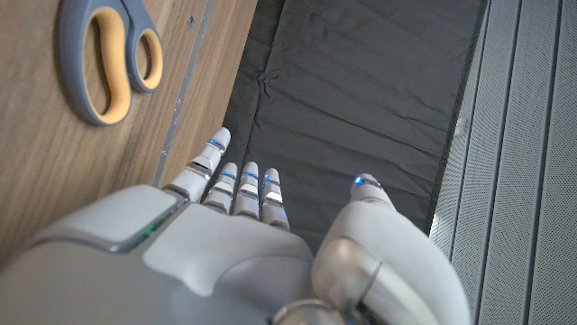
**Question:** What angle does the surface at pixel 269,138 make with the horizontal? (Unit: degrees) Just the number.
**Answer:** 80

